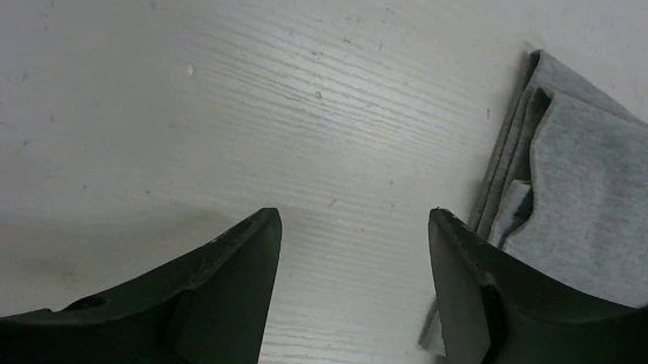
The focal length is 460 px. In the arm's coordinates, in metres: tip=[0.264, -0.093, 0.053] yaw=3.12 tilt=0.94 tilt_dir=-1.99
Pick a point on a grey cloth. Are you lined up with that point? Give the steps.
Grey cloth: pixel (614, 208)
Going straight down, the gripper lands at: (305, 205)
Error right in the picture ≈ 0.174 m
Error up in the picture ≈ -0.011 m
Picture right, in the arm's axes = (cos(yaw), sin(yaw)) = (cos(3.12), sin(3.12)) = (-1.000, 0.022)
Picture up, in the arm's axes = (-sin(yaw), cos(yaw)) = (-0.022, -1.000)
Move = error right * picture right + error up * picture up = 0.174 * (-1.000, 0.022) + (-0.011) * (-0.022, -1.000) = (-0.174, 0.015) m
Target = tip + move = (0.264, -0.093) + (-0.174, 0.015) = (0.090, -0.078) m
Distance to move = sqrt((-0.174)^2 + 0.015^2) = 0.175 m
Lined up (within 0.02 m)? 0.175 >= 0.02, so no
